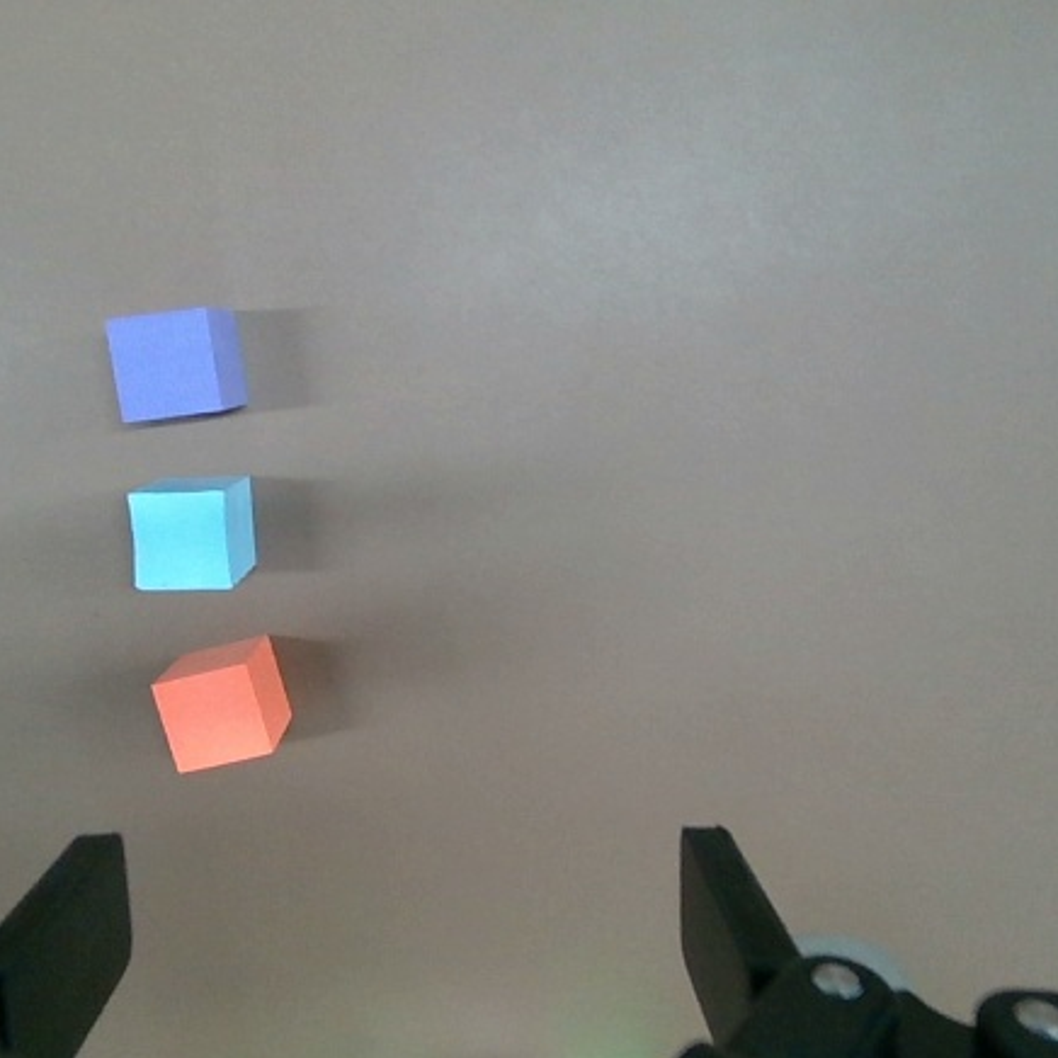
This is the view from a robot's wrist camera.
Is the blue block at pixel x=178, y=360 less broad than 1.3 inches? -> no
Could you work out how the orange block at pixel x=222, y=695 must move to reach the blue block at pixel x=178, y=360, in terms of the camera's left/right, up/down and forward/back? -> left 0.6 inches; up 7.9 inches; back 1.4 inches
